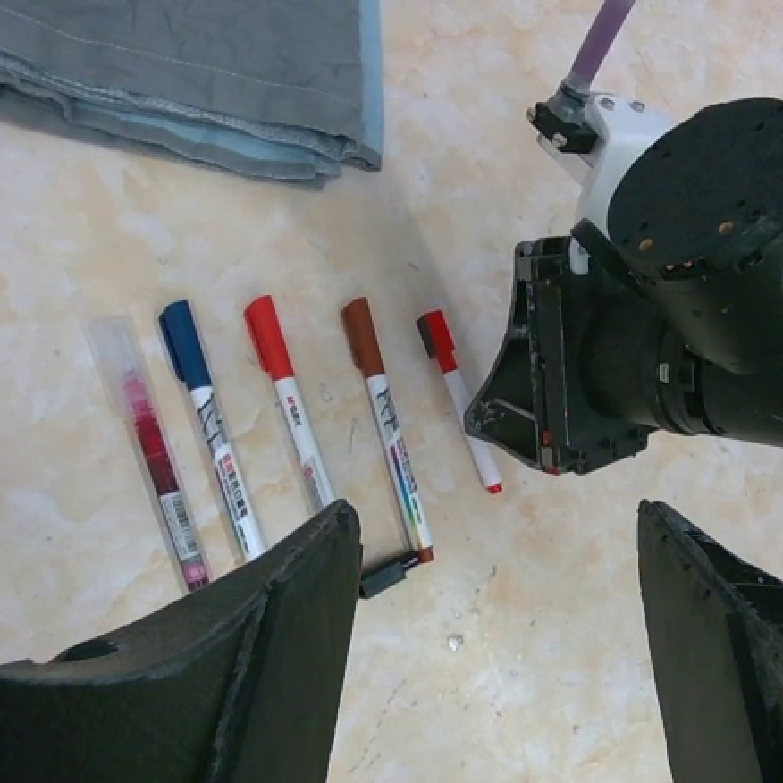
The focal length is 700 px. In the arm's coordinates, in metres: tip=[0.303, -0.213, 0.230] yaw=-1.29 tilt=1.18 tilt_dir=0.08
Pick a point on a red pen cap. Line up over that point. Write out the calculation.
Red pen cap: pixel (263, 326)
Where the gripper would land: (309, 574)
Gap right in the image ≈ -0.033 m
Gap up in the image ≈ 0.117 m
Image right, in the arm's axes = (cos(yaw), sin(yaw)) = (cos(-1.29), sin(-1.29)) = (0.277, -0.961)
Image up, in the arm's axes = (-sin(yaw), cos(yaw)) = (0.961, 0.277)
Move = gap right × image right + gap up × image up = -0.033 × (0.277, -0.961) + 0.117 × (0.961, 0.277) = (0.103, 0.064) m
New position = tip + move = (0.303, -0.213) + (0.103, 0.064) = (0.406, -0.149) m
Length of the move = √(0.103² + 0.064²) = 0.121 m
Lined up before moving (within 0.02 m)? 0.121 ≥ 0.02, so no
